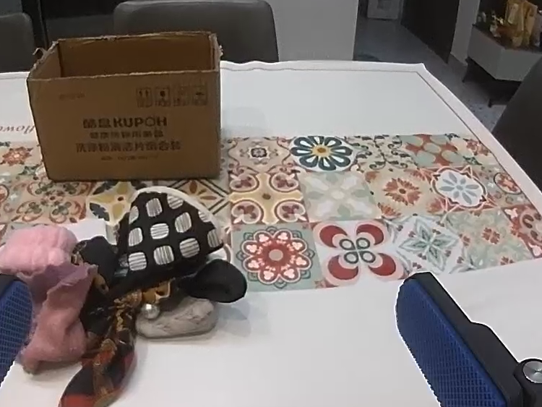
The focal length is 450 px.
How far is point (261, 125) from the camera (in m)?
0.696
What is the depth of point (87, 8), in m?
3.536
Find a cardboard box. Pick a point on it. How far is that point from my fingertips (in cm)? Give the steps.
Where the fingertips would meet: at (218, 269), depth ≈ 12.9 cm
Cardboard box: at (117, 107), depth ≈ 51.2 cm
Forward = object depth − fingertip depth = 51.2 − 12.9 = 38.3 cm
Right of the fingertips ≈ -11.4 cm
Down from the fingertips ≈ -8.3 cm
Straight-line distance = √(forward² + right² + down²) = √(38.3² + (-11.4)² + (-8.3)²) = 40.8 cm
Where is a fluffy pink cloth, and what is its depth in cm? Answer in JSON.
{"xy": [36, 254], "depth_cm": 37.9}
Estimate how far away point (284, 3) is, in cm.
165.9
